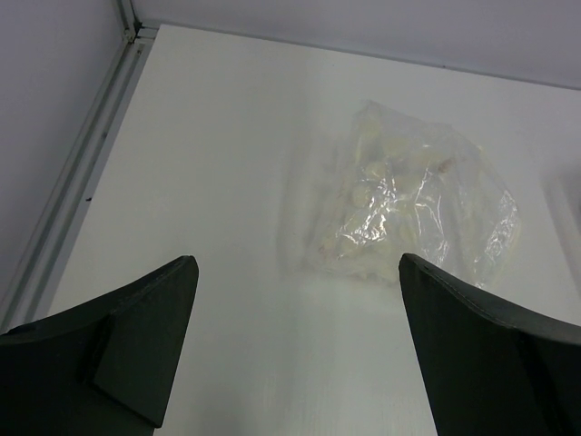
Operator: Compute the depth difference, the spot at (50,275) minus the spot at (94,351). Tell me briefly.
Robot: It's 34.0 cm deeper.
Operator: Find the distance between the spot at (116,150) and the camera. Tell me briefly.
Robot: Around 50.4 cm.
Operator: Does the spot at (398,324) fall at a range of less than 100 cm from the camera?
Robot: yes
